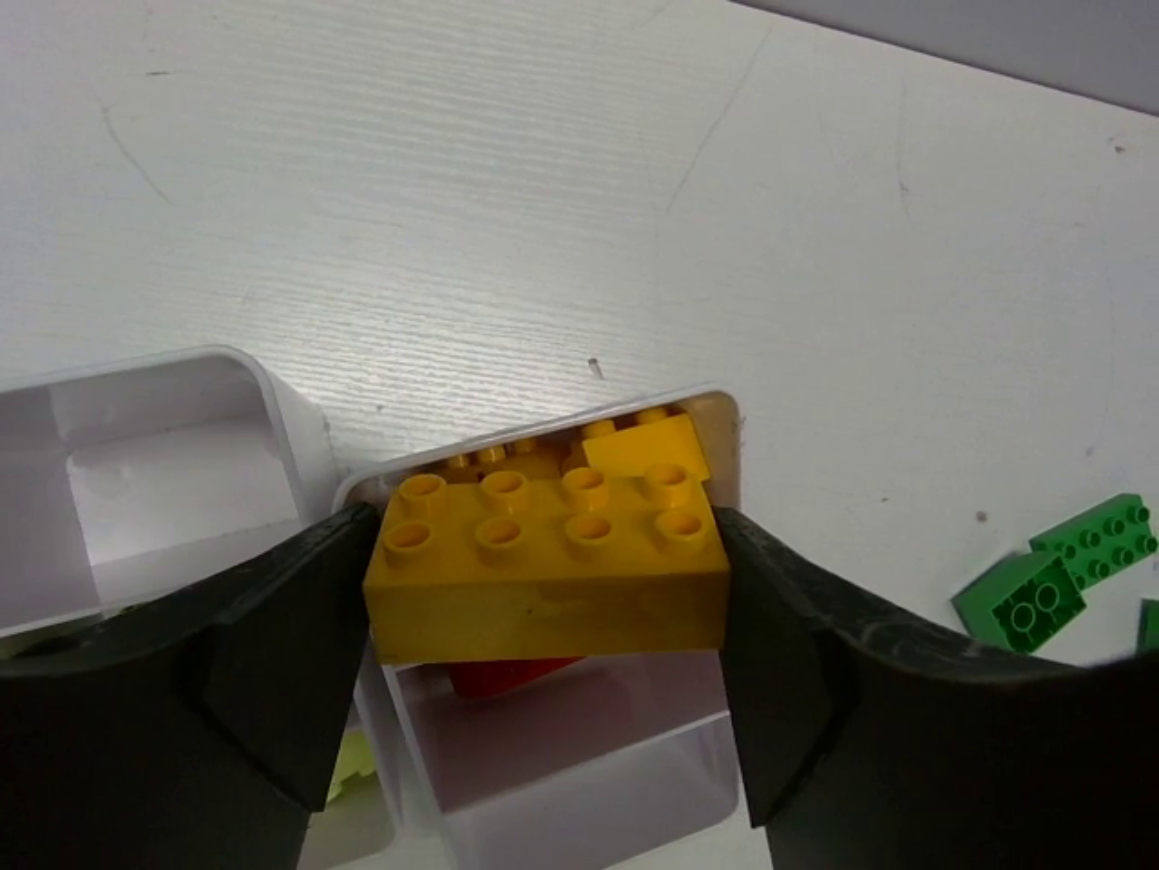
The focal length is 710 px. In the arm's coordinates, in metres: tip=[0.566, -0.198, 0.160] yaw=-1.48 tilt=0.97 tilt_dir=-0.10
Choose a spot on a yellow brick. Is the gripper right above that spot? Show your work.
Yellow brick: pixel (509, 566)
Going straight down, the gripper lands at: (540, 521)
Offset right in the picture ≈ -0.011 m
Offset up in the picture ≈ -0.006 m
Picture right, in the arm's axes = (cos(yaw), sin(yaw)) = (cos(-1.48), sin(-1.48)) = (0.091, -0.996)
Picture up, in the arm's axes = (-sin(yaw), cos(yaw)) = (0.996, 0.091)
Move = offset right · picture right + offset up · picture up = -0.011 · (0.091, -0.996) + (-0.006) · (0.996, 0.091) = (-0.007, 0.010) m
Goal = tip + move = (0.566, -0.198) + (-0.007, 0.010) = (0.559, -0.188) m
Length of the move = √((-0.007)² + 0.010²) = 0.012 m
Lined up (within 0.02 m)? 0.012 < 0.02, so yes
